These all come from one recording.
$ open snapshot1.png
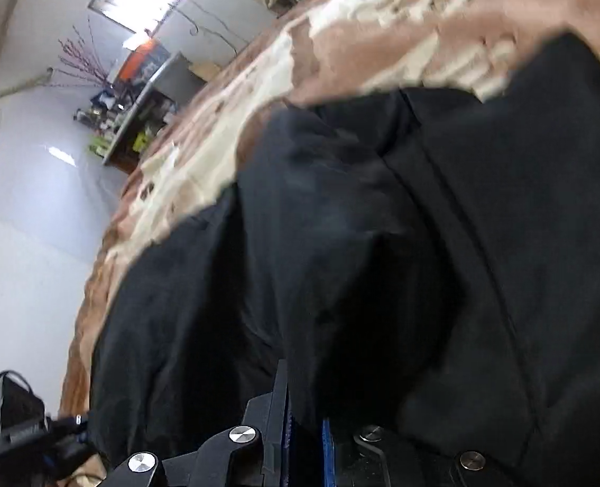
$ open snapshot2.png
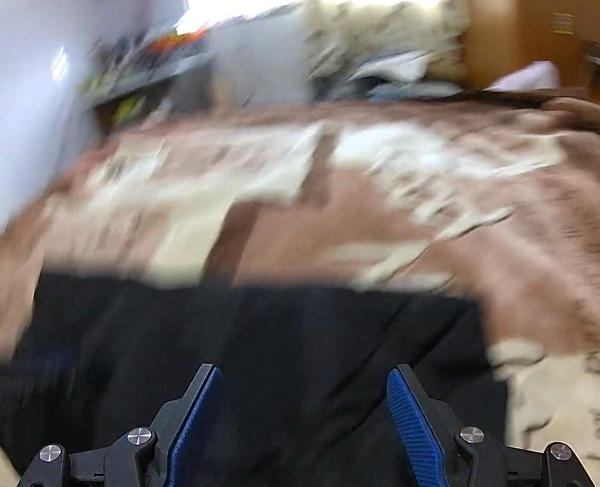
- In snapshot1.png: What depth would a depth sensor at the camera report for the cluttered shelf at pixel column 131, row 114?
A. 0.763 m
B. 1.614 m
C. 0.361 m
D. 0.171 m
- B. 1.614 m
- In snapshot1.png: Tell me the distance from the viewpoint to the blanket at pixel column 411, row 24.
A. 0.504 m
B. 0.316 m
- B. 0.316 m
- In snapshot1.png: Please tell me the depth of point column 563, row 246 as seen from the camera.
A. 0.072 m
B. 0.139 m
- A. 0.072 m
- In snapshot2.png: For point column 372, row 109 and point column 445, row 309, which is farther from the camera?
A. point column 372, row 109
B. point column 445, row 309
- A. point column 372, row 109
